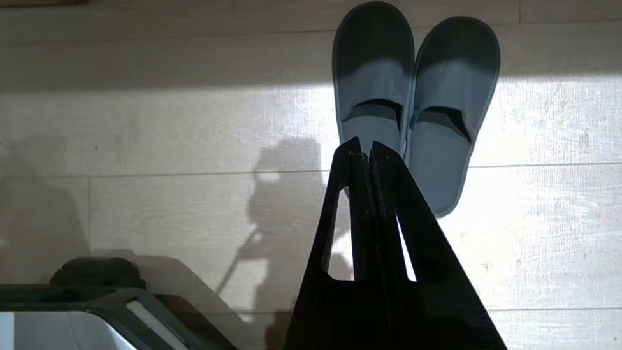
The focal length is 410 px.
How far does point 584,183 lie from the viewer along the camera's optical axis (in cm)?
53.2

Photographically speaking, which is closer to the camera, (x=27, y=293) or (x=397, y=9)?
(x=27, y=293)

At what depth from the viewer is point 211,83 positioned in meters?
0.586

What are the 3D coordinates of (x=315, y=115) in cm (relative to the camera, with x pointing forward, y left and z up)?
(57.1, -0.8, 8.3)

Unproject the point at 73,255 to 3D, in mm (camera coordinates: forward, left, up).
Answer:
(607, 338, -115)

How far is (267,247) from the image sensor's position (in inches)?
22.80

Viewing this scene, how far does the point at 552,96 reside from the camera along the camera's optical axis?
0.535 metres

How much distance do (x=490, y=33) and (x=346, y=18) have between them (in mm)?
191

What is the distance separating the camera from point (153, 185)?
1.955 ft

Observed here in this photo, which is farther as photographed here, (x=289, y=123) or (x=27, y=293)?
(x=289, y=123)

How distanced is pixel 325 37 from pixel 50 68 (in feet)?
1.317

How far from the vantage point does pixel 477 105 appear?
51.9 cm

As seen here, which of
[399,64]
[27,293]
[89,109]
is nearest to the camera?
[27,293]

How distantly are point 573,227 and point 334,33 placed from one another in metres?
0.420

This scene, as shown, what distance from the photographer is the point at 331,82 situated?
569mm

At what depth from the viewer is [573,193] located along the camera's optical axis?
0.533 metres

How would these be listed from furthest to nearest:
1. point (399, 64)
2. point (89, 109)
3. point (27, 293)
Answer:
point (89, 109)
point (399, 64)
point (27, 293)

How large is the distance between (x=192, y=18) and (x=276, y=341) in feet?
1.539

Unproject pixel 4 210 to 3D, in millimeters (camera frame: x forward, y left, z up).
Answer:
(617, 443, -51)

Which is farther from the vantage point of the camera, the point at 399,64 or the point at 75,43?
the point at 75,43

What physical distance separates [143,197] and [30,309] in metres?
0.259

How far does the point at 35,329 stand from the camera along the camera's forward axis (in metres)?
0.348

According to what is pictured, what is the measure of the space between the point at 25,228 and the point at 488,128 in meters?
0.671
